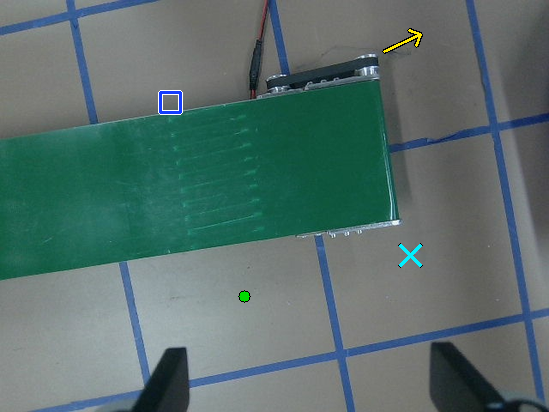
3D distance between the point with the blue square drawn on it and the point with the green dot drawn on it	25.4 cm
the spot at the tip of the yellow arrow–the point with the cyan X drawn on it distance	27.0 cm
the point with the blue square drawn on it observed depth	48.4 cm
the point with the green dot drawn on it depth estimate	49.2 cm
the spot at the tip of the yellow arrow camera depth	48.0 cm
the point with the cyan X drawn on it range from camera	48.9 cm
